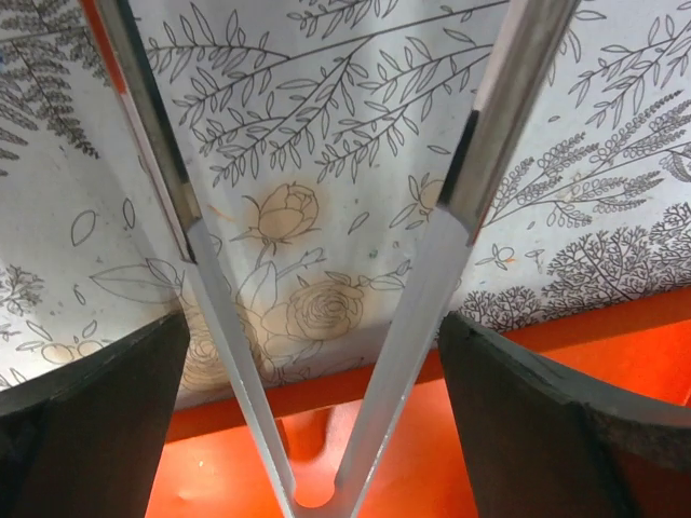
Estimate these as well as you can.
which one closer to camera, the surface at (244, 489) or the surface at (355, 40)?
The surface at (355, 40)
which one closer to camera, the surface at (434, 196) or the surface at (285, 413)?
The surface at (434, 196)
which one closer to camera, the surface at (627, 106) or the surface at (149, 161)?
The surface at (149, 161)
